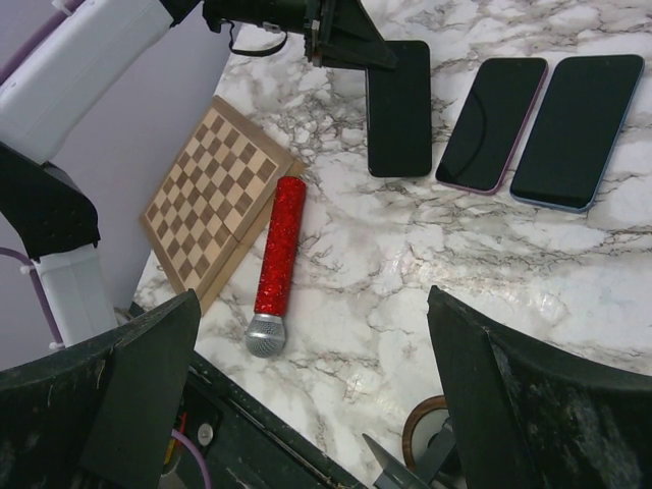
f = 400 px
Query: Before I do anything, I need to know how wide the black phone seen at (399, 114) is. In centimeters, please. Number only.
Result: 7.0
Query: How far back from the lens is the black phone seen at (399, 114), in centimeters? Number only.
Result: 43.5
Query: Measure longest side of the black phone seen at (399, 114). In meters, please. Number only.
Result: 0.147
